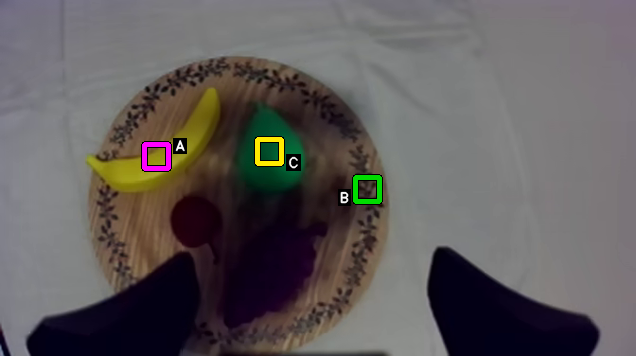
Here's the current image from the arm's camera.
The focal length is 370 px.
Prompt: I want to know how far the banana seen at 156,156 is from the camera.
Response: Around 306 mm.

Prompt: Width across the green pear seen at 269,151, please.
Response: About 61 mm, judging by the image.

